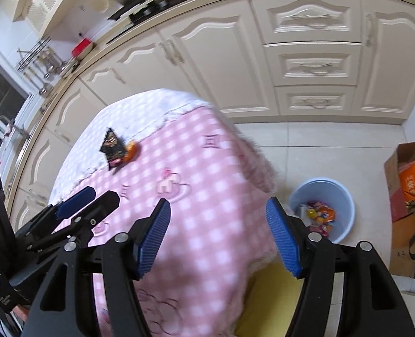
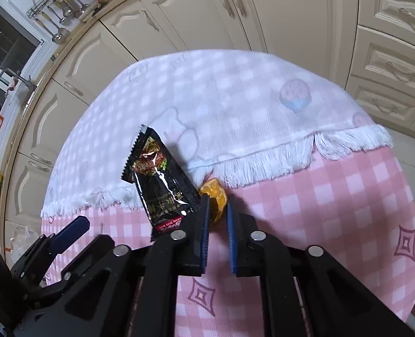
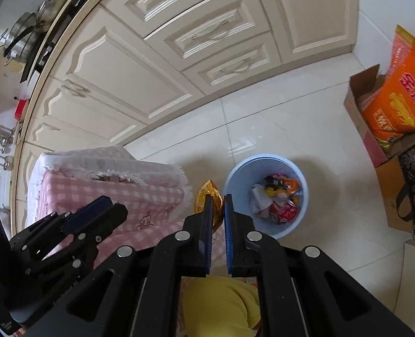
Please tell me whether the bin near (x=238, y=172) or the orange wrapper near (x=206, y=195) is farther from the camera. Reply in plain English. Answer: The bin is the farther one.
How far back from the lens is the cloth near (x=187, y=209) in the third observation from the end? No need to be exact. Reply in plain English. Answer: Somewhere near 8 inches.
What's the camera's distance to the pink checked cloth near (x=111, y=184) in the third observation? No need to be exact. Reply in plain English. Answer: It's roughly 12 inches from the lens.
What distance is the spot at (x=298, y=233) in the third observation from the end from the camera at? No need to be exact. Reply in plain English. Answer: Around 3 inches.
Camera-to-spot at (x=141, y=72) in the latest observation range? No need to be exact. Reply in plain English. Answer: Around 26 inches.
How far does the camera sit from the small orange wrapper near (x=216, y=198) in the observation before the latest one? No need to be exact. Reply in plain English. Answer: Looks like 5 inches.
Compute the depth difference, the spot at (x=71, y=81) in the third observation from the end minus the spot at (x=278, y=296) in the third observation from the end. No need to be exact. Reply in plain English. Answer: 27 inches farther.
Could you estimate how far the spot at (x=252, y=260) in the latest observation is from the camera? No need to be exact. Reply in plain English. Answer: It's roughly 3 inches from the lens.
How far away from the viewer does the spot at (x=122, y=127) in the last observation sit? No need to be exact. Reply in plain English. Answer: 41 inches from the camera.
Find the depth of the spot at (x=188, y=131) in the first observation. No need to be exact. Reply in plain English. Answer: It's roughly 10 inches from the lens.
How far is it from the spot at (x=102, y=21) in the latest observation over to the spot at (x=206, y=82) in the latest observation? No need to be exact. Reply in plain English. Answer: Close to 21 inches.
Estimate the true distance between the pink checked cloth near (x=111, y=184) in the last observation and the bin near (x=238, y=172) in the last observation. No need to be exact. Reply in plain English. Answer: I'd say 15 inches.
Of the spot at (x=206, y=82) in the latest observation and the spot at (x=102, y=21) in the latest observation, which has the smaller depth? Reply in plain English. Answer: The spot at (x=102, y=21) in the latest observation is in front.
